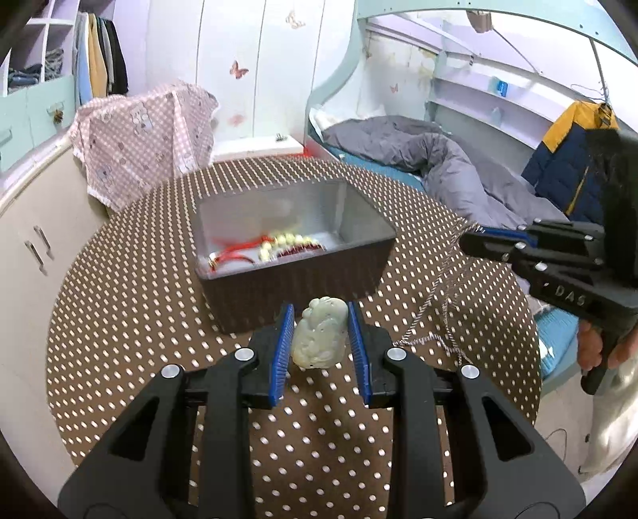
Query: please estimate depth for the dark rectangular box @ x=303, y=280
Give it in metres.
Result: Roughly 0.161 m.
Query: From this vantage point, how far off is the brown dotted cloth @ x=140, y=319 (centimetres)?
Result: 16.1 cm from the camera.
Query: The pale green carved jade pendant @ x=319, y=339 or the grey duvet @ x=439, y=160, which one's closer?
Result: That's the pale green carved jade pendant.
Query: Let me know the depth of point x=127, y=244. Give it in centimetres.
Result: Maybe 22.6 cm.
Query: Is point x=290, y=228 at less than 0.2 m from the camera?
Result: No
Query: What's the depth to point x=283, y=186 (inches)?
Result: Its depth is about 8.4 in.
